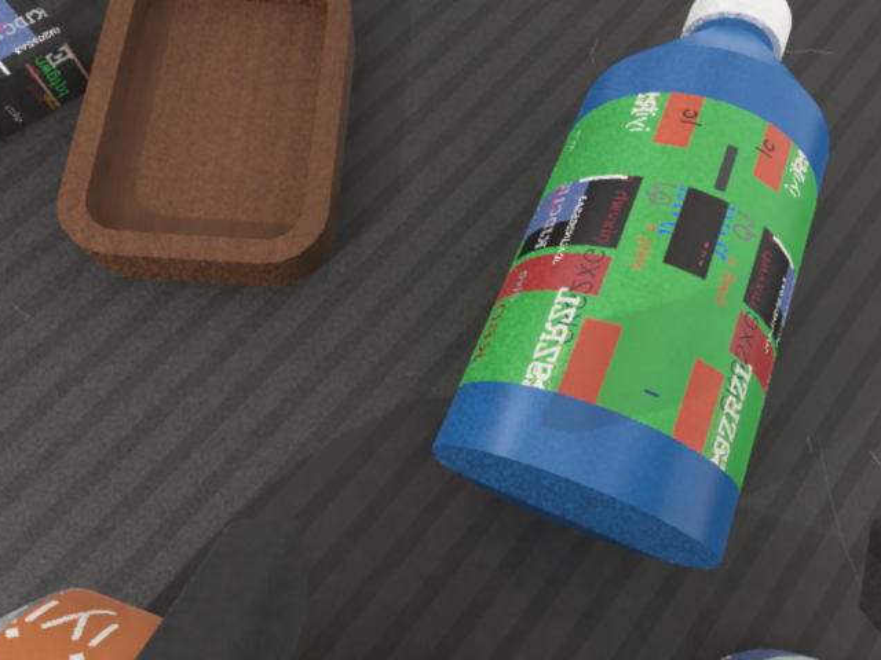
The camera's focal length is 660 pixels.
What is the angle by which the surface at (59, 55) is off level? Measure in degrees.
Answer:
89°
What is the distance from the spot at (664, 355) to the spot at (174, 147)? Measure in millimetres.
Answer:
159 millimetres
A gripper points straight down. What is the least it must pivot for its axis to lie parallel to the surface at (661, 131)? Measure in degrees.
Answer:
66°
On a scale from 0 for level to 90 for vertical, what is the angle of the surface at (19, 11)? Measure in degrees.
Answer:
0°
